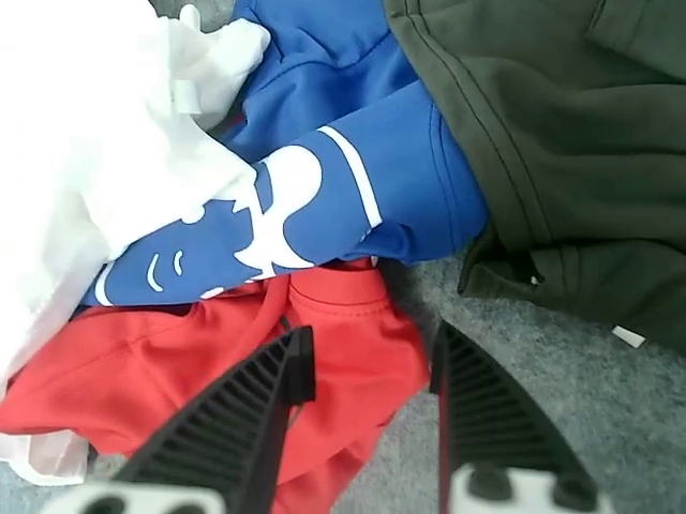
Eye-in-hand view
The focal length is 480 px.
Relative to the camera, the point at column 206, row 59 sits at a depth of 23.0 centimeters.
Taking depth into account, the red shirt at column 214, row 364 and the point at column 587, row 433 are 17.4 centimeters apart.
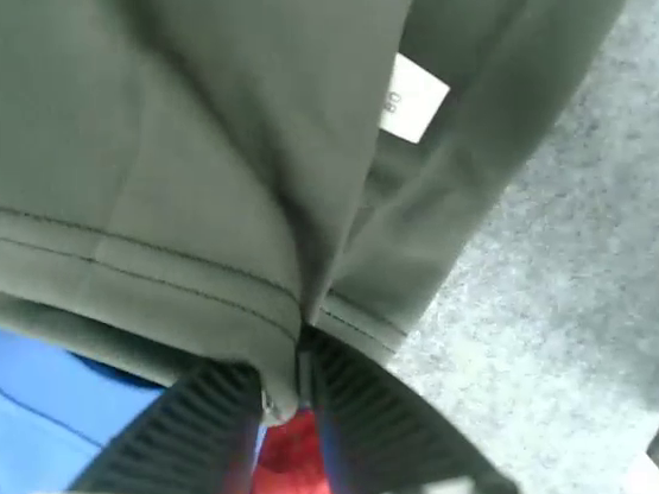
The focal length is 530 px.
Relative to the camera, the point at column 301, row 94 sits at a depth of 11.7 centimeters.
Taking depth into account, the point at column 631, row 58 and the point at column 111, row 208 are 15.0 centimeters apart.
